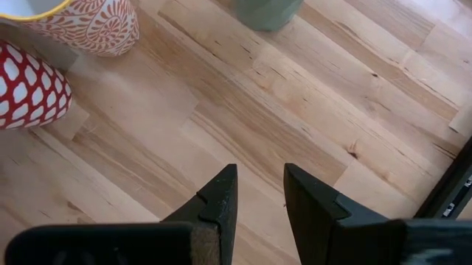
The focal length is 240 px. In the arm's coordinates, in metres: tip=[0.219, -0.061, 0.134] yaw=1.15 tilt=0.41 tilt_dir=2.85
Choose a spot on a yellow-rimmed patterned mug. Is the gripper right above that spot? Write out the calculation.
Yellow-rimmed patterned mug: pixel (92, 25)
Where the gripper would land: (258, 156)
Gap right in the image: about -0.130 m
Gap up in the image: about 0.105 m
Image right, in the arm's axes = (cos(yaw), sin(yaw)) = (cos(1.15), sin(1.15)) = (0.408, 0.913)
Image up, in the arm's axes = (-sin(yaw), cos(yaw)) = (-0.913, 0.408)
Move = gap right * image right + gap up * image up = -0.130 * (0.408, 0.913) + 0.105 * (-0.913, 0.408) = (-0.149, -0.076) m
Target = tip + move = (0.219, -0.061) + (-0.149, -0.076) = (0.070, -0.137) m
Length of the move = sqrt((-0.149)^2 + (-0.076)^2) = 0.167 m
Lined up (within 0.02 m)? 0.167 >= 0.02, so no
